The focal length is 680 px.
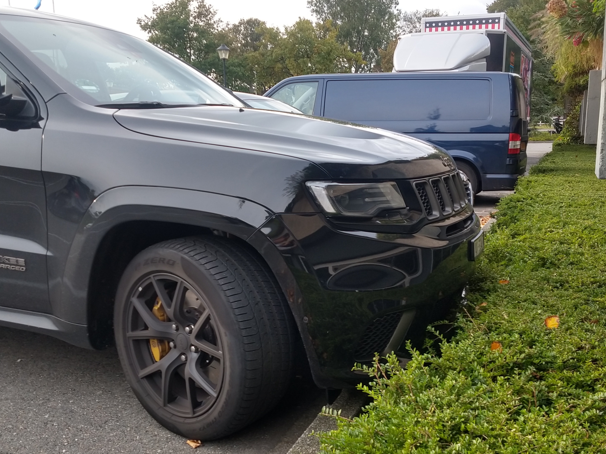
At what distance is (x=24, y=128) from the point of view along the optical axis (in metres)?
3.09

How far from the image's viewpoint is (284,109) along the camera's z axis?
477 centimetres

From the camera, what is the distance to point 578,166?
36.0 feet

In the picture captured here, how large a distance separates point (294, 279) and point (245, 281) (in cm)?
21

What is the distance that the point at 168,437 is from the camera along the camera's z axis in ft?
9.80

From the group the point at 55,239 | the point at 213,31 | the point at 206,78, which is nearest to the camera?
the point at 55,239

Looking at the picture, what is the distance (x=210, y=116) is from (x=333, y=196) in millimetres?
960

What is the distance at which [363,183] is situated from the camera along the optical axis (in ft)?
8.89

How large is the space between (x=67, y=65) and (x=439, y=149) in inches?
77.3

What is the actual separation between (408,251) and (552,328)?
0.81 m

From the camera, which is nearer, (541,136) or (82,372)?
(82,372)

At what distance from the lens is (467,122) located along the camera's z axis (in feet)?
31.6

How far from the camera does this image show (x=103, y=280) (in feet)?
10.0

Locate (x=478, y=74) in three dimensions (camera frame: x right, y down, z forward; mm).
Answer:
(2502, -2175, 9657)

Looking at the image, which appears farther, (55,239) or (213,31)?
(213,31)

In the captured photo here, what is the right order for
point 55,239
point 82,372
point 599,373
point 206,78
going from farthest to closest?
1. point 206,78
2. point 82,372
3. point 55,239
4. point 599,373

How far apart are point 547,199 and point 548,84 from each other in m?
36.3

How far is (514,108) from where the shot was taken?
9.50 meters

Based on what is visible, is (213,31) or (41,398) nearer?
(41,398)

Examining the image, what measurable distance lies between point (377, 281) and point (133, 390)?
124cm

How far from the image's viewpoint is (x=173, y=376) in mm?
2933

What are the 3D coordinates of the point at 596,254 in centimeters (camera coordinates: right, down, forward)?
(199, 19, 452)

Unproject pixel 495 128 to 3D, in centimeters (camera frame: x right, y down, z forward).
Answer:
(271, -138, 950)
